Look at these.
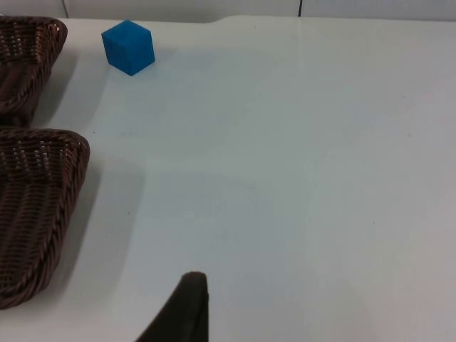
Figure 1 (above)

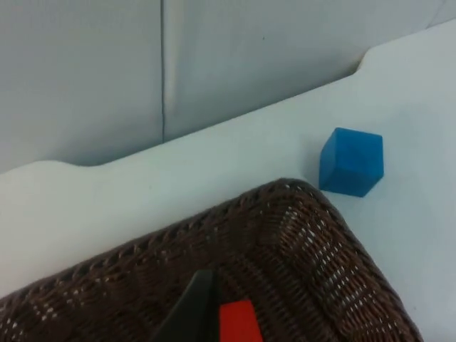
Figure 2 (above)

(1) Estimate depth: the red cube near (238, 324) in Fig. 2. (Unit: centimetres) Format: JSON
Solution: {"result_cm": 31.6}
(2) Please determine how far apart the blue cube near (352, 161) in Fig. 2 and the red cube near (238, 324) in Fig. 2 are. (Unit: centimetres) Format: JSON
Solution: {"result_cm": 19.6}
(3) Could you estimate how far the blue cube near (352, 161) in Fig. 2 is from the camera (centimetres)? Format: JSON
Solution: {"result_cm": 42.2}
